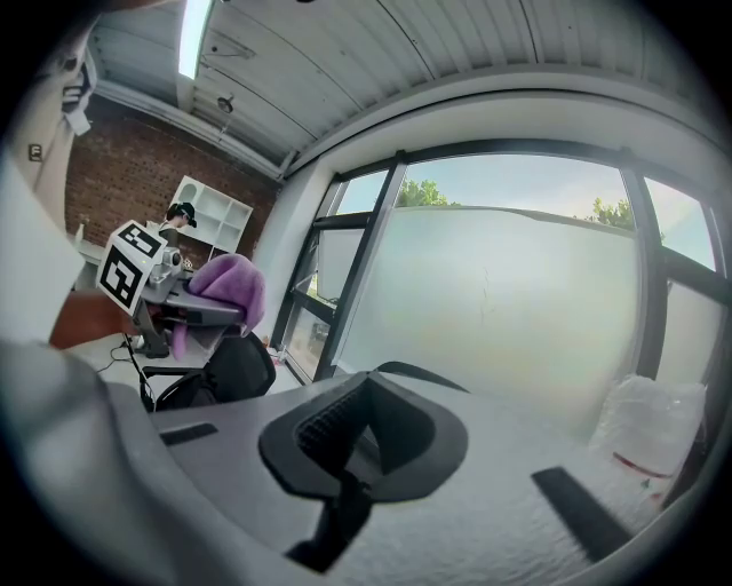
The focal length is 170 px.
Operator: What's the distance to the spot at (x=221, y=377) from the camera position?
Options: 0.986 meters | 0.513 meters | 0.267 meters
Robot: 0.513 meters
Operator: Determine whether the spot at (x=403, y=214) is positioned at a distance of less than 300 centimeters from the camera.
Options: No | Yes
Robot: Yes
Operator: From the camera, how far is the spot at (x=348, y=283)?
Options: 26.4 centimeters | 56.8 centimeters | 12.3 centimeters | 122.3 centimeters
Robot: 122.3 centimeters
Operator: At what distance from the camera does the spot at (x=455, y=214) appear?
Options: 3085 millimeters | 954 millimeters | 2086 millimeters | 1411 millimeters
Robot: 954 millimeters
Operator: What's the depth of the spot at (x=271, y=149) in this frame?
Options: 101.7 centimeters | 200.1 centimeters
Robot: 200.1 centimeters
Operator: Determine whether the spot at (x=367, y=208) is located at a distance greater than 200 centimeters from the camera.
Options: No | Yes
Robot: No
